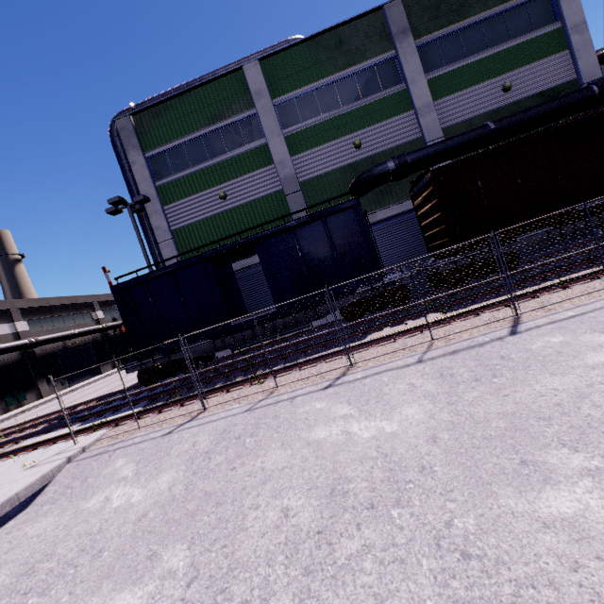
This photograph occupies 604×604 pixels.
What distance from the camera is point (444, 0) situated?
1572 cm

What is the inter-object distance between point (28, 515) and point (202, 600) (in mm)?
5854

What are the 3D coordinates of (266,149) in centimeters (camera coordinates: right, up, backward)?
(-200, 861, -1706)

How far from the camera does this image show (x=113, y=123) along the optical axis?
1847 cm

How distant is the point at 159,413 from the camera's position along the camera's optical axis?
9219mm

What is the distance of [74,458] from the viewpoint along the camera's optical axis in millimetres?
7922

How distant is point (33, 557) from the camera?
4.73 metres

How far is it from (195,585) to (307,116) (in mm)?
19157

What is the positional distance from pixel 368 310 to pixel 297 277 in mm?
3185

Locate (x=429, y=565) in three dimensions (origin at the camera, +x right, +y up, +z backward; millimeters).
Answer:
(1112, -2293, -2625)

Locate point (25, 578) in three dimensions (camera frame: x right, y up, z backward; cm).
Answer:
(-392, -392, -429)

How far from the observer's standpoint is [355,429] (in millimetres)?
5172

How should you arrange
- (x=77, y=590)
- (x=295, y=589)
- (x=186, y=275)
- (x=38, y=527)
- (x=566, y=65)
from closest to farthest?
1. (x=295, y=589)
2. (x=77, y=590)
3. (x=38, y=527)
4. (x=186, y=275)
5. (x=566, y=65)

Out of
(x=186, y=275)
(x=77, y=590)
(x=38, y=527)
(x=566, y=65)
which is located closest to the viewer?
(x=77, y=590)

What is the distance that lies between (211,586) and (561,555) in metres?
3.22

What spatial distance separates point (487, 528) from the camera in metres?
2.79

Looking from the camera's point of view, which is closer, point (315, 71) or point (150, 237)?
point (315, 71)

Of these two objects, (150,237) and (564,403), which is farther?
(150,237)

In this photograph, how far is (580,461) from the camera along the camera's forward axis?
3.16 m

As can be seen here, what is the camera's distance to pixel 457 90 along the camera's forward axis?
16.0 meters

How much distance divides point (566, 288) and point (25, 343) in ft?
137

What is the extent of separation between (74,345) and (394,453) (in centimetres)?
4458

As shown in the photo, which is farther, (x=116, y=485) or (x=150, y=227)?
(x=150, y=227)
